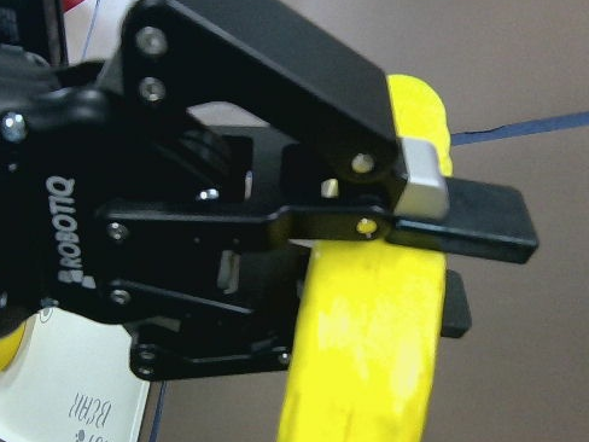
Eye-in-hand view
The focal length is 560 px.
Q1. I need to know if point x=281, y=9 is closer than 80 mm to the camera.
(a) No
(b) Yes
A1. (a)

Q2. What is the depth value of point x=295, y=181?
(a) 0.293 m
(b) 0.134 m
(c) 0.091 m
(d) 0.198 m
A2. (b)

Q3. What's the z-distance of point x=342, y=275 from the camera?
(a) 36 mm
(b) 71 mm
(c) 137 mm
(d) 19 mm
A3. (c)

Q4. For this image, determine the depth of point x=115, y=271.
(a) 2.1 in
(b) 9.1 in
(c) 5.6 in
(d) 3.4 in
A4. (c)

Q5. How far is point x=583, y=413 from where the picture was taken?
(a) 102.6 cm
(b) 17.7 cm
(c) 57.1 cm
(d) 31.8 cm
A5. (d)

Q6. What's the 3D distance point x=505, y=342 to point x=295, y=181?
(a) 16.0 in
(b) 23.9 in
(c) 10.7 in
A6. (c)

